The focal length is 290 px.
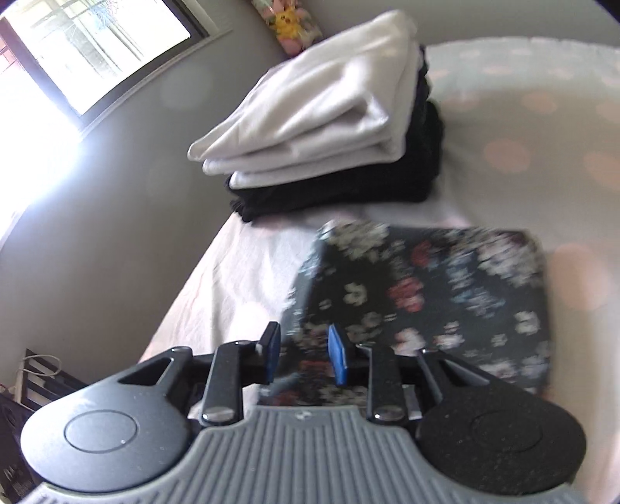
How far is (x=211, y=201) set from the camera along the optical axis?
1301 millimetres

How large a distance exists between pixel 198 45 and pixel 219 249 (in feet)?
4.05

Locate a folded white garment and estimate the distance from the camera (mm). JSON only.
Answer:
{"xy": [322, 105], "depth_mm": 251}

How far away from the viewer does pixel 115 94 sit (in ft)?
2.93

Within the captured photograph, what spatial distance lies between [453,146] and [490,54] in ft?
1.45

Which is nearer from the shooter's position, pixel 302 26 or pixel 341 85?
pixel 341 85

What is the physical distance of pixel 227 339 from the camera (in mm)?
391

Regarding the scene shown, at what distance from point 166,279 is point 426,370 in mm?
1277

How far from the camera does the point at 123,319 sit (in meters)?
1.03

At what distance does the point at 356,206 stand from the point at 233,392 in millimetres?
370

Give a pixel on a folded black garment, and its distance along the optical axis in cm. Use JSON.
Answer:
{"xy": [348, 190], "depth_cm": 36.9}

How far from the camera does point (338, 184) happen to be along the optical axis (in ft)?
1.21

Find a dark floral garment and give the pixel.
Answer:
[426,294]

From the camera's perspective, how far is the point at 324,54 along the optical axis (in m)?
0.29

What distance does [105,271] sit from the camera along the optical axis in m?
0.95

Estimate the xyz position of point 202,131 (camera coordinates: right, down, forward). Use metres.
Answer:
(-0.489, -0.614, 1.204)

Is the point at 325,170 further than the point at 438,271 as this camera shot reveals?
Yes

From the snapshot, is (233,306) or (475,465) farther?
(233,306)

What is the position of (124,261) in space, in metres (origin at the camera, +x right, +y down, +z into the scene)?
(-0.743, -0.005, 1.013)

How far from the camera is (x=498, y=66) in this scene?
0.43m

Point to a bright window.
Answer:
(96, 46)
